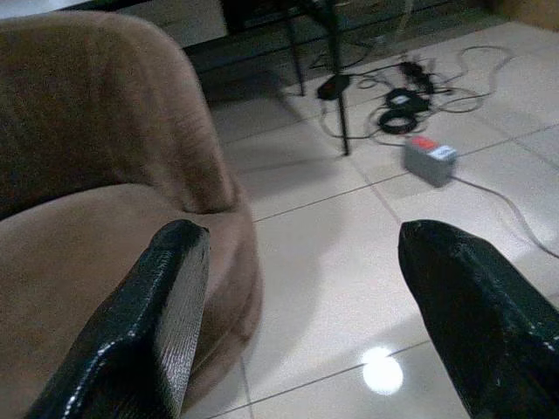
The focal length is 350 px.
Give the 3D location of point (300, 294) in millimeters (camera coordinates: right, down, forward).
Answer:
(51, 225, 908)

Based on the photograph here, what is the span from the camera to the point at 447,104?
1.34 meters

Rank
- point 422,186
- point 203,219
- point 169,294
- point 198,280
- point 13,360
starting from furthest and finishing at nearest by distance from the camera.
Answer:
point 422,186 > point 203,219 > point 13,360 > point 198,280 > point 169,294

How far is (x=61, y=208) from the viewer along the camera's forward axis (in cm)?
79.4

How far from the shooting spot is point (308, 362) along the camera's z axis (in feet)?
2.60

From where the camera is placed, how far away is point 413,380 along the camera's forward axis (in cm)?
72.1

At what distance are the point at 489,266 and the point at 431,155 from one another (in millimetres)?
1048

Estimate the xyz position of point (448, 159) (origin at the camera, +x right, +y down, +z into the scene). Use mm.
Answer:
(483, -138, 1006)

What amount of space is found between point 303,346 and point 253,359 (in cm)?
12.0

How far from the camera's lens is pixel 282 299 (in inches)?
35.68

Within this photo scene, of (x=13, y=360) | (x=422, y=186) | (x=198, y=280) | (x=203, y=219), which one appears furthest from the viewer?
(x=422, y=186)

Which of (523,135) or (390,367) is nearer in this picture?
(390,367)

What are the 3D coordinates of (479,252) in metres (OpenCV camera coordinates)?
(0.041, 0.009, 0.071)

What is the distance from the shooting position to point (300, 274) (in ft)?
3.10

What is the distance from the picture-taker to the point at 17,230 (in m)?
0.77

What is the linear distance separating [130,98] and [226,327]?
45.3cm

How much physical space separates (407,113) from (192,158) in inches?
39.07

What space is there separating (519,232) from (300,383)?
0.66 metres

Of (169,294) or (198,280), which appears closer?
(169,294)

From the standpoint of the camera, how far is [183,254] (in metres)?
0.07

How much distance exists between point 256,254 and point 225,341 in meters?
0.18

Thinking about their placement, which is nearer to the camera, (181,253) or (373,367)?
(181,253)

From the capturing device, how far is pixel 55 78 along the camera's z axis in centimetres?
69.6
